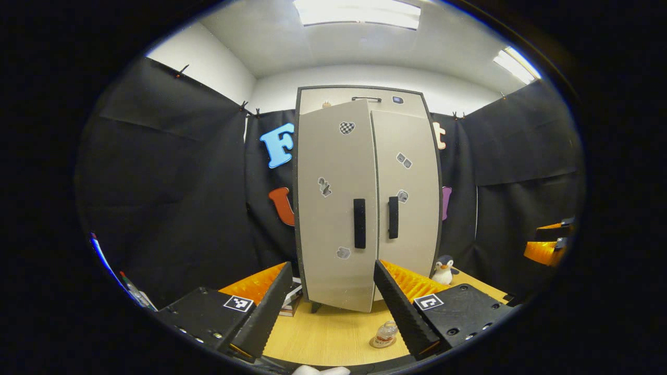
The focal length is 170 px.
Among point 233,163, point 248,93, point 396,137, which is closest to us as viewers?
point 396,137

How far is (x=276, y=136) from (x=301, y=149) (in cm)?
71.0

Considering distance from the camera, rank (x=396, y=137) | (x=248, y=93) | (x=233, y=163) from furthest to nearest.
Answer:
(x=248, y=93), (x=233, y=163), (x=396, y=137)

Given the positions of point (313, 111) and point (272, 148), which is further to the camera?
point (272, 148)

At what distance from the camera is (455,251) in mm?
1054

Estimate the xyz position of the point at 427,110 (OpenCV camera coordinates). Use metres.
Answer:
(0.350, -0.354, 0.516)

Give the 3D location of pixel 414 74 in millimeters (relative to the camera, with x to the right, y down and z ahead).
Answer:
(903, -1534, 1336)

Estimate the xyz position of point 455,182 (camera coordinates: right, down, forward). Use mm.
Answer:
(913, -71, 1061)

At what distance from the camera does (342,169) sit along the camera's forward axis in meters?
0.458

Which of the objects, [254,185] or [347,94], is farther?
[254,185]

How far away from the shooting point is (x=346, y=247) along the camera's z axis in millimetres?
459

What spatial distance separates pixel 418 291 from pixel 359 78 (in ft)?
6.289

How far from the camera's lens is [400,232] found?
465 millimetres

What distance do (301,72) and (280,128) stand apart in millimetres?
1058

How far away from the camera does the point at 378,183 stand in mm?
438

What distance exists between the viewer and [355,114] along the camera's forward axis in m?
0.433

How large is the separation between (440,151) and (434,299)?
1.304 m

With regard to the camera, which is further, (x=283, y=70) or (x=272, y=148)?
(x=283, y=70)

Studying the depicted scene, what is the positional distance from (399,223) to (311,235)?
27.0 centimetres

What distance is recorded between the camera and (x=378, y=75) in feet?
4.482

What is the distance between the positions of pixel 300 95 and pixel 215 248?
974 millimetres

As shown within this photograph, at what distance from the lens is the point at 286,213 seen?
1.149 m

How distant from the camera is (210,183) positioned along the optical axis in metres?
0.743
